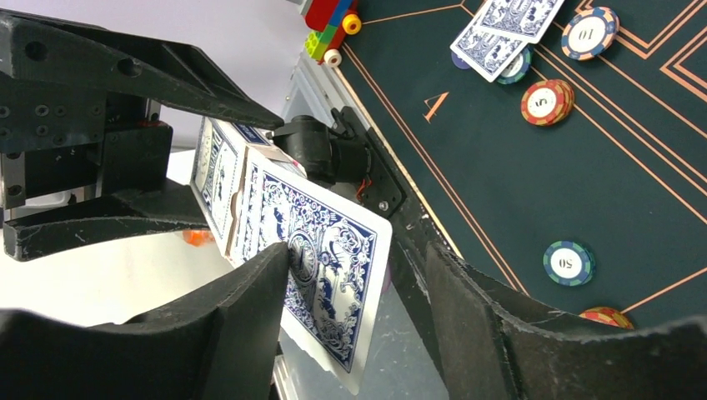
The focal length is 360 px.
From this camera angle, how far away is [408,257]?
0.485 metres

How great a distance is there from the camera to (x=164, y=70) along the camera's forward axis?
199mm

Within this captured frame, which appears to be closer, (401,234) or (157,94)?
(157,94)

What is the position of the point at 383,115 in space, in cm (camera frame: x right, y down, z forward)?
(3.3, -13.0, 52.4)

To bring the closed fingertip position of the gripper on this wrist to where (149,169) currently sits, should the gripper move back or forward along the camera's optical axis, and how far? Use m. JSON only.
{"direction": "forward", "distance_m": 0.069}

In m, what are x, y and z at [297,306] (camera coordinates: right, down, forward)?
(-0.024, 0.039, 0.139)

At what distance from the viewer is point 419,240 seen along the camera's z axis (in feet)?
1.547

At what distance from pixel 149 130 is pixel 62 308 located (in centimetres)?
255.1

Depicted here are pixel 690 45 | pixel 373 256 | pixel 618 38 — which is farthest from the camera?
pixel 618 38

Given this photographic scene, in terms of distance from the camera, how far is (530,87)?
0.339 metres

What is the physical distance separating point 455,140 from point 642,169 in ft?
0.612

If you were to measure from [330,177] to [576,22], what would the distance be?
12.02 inches

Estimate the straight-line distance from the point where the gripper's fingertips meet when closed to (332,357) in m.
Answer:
0.037

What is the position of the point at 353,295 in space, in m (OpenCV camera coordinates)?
(-0.002, 0.029, 0.117)

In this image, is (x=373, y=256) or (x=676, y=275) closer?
(x=373, y=256)

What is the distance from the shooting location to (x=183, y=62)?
20.1 centimetres

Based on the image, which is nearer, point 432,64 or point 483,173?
point 483,173

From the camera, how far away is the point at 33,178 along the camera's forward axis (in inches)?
6.86

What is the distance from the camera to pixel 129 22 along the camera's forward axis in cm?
54.0

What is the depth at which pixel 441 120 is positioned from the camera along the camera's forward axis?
1.449 feet

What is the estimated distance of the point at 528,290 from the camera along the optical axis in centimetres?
35.9

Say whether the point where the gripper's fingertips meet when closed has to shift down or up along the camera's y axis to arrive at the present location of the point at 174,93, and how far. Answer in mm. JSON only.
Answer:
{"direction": "up", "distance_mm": 82}

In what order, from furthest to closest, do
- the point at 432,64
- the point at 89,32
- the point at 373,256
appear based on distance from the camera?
the point at 432,64
the point at 89,32
the point at 373,256

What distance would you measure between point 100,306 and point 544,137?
2.621 m

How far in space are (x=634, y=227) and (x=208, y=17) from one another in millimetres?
636

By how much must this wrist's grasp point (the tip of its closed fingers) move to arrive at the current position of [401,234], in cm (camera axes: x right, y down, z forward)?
(5.8, 1.4, 34.6)

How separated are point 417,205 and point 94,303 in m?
2.462
